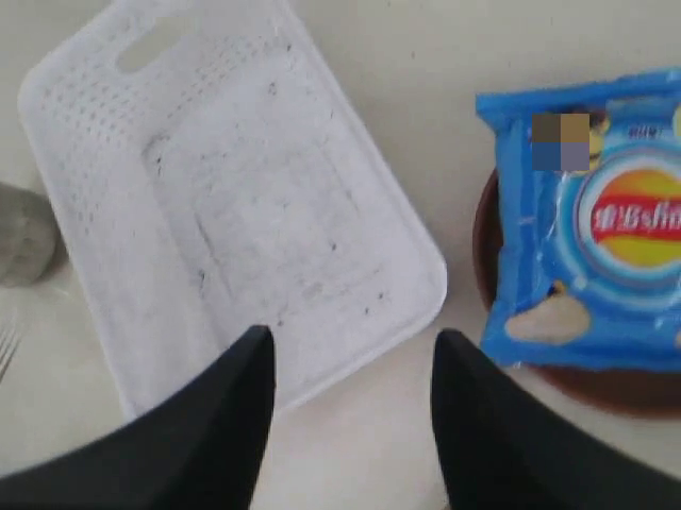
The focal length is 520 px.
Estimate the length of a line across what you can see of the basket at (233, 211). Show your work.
Real size ≈ 17.6 cm
Edge pixels: (69, 252), (373, 143)
Size in pixels = √((373 − 69)² + (252 − 143)²) = 323 px
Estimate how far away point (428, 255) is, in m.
0.287
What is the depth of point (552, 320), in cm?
23.5
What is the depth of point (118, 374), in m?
0.258
